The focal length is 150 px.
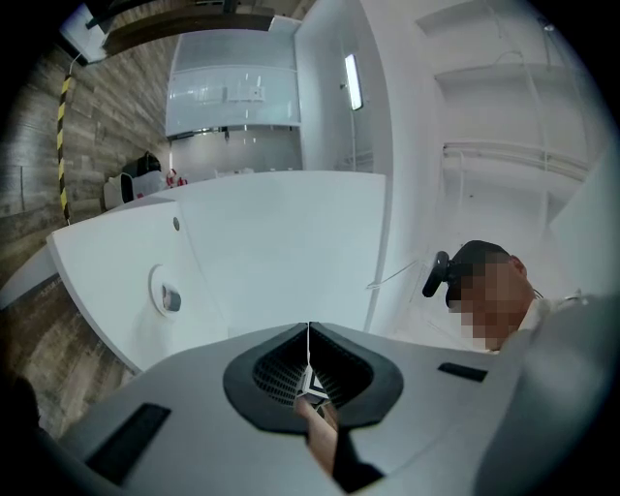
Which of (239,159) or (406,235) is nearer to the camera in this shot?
(406,235)

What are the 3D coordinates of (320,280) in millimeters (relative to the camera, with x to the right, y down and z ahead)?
(69, 255, 1102)

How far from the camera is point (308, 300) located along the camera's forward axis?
3.670 ft

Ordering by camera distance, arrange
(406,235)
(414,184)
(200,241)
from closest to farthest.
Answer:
(200,241)
(414,184)
(406,235)

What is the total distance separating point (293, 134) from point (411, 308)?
4.017 metres

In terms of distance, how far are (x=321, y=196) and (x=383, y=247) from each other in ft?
2.693

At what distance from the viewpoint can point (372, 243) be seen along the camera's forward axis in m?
1.245

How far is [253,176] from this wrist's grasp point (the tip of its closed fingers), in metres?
0.771

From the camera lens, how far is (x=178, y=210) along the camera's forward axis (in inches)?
21.59

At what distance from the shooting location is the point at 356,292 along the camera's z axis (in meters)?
1.368

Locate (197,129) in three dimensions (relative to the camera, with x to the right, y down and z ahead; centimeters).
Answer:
(-203.4, -211.0, 178.0)

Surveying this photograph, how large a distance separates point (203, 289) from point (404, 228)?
172.8 cm

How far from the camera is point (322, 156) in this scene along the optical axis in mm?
2660

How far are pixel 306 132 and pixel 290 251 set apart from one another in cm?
269.3

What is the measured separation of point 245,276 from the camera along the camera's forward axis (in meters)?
0.831

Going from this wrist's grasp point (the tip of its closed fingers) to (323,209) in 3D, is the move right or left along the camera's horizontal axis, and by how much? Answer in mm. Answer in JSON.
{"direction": "right", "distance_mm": 69}

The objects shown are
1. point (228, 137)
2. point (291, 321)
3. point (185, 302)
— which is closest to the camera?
point (185, 302)

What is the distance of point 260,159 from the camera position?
252.5 centimetres

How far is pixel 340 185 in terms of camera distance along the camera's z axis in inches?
36.28

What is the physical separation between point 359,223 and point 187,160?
3154mm

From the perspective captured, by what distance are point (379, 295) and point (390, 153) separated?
4.692ft

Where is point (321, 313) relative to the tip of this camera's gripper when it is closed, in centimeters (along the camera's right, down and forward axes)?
(8.1, 53.9, 112.8)

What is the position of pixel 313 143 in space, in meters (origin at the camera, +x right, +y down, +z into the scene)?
(0.043, -2.024, 2.511)

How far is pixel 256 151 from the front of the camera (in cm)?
244.2

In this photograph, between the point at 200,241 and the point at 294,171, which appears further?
the point at 294,171

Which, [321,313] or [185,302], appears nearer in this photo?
[185,302]

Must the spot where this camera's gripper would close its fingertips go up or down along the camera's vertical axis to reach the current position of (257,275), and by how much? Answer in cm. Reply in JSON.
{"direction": "down", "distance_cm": 12.2}
